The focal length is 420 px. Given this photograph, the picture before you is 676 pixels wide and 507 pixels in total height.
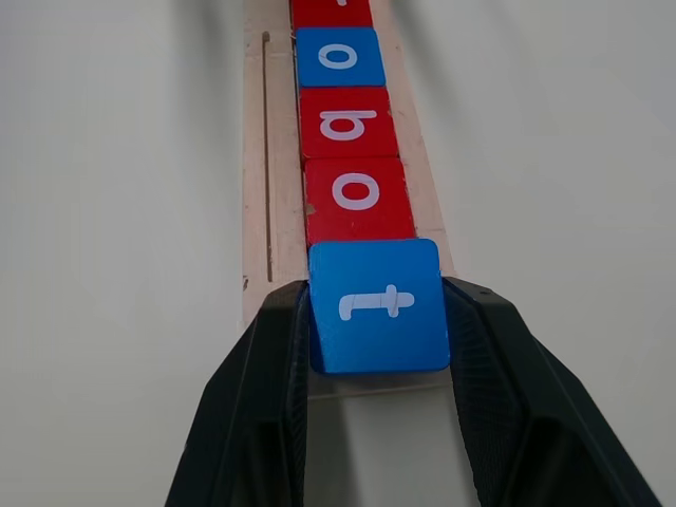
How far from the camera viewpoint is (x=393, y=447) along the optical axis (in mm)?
97

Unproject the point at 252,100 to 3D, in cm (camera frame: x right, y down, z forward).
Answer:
(-2.6, -5.0, 13.7)

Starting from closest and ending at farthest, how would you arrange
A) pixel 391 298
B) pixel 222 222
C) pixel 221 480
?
pixel 221 480, pixel 391 298, pixel 222 222

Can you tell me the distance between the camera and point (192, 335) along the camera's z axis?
0.110 m

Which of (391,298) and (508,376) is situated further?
(391,298)

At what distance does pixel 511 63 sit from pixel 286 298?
14.8 cm

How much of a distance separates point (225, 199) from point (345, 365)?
0.069 m

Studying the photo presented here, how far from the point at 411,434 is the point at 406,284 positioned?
36 mm

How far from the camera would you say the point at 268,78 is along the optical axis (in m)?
0.140

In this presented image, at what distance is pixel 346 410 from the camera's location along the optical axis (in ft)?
0.330

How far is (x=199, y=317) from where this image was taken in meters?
0.112

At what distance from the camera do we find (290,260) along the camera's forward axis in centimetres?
11.0

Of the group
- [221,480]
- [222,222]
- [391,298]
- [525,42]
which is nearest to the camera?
[221,480]

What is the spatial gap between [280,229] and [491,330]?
0.063m

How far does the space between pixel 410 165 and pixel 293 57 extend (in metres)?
0.056

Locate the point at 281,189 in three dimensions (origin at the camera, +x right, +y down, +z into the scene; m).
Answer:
(-0.015, -0.018, 0.120)

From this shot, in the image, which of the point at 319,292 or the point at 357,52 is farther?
the point at 357,52

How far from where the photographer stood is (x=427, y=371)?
0.283ft

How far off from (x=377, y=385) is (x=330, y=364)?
2.3cm

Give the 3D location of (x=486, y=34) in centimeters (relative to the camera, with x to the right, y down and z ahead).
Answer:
(6.5, -9.3, 17.7)

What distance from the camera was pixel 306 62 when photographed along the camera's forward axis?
13.4 centimetres

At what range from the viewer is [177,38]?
16.6 cm
